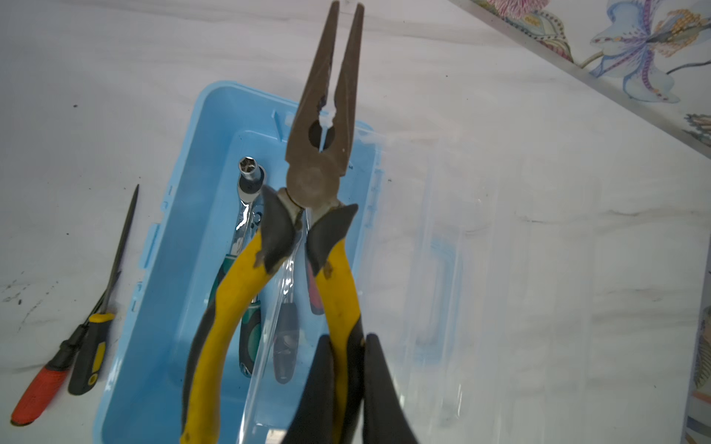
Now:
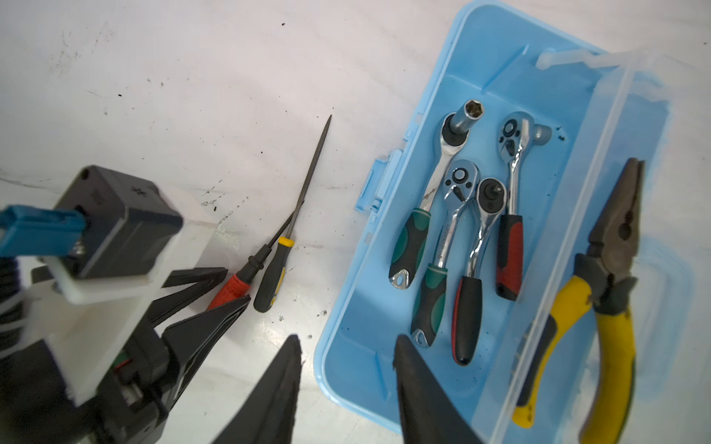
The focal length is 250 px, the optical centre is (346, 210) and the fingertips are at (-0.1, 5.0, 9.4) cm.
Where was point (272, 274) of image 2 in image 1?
[84, 354]
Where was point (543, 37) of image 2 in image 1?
[279, 105]
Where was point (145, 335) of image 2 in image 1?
out of view
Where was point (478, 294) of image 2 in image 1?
[292, 315]
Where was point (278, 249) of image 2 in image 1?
[90, 327]
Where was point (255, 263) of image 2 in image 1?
[67, 348]
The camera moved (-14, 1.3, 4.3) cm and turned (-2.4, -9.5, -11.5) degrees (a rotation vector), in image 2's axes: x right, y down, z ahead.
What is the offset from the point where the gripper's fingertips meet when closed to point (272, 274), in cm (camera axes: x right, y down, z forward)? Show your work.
Same point in image 1: (84, 354)
Lens distortion: small
With the camera's turn undone = (84, 354) rotated by (2.4, 9.5, 11.5) degrees = (144, 279)
Parallax in x = 144 - 272 = -128 px
Pixels from centre = 144 - 346 = -202 px
Depth = (focal length * move right - pixels from centre * move ahead) / parallax = (250 * (-14) - (-202) * 4.3) / (-128) = (-3500 - (-868.6)) / (-128) = -2631.4 / (-128) = 20.6 cm
Right of the camera ~ -6.1 cm
Down from the camera ~ 5.0 cm
Offset = (right, down, depth) - fingertips = (-6.1, 5.0, 20.6) - (-0.1, 5.0, 9.4) = (-6.0, 0.0, 11.2) cm
Between the fingers? no
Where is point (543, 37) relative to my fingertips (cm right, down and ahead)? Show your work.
Same point in image 1: (279, 105)
Lens distortion: small
With the camera's turn undone = (279, 105) rotated by (2.4, 9.5, 11.5) degrees = (344, 88)
Parallax in x = 344 - 543 = -199 px
Pixels from centre = 344 - 346 = -2 px
Depth = (focal length * move right - pixels from centre * move ahead) / parallax = (250 * (-14) - (-2) * 4.3) / (-199) = (-3500 - (-8.6)) / (-199) = -3491.4 / (-199) = 17.5 cm
Right of the camera ~ 13.9 cm
Down from the camera ~ -11.3 cm
Offset = (right, down, depth) - fingertips = (13.9, -11.3, 17.5) - (-0.1, 5.0, 9.4) = (14.0, -16.3, 8.1) cm
Between the fingers? no
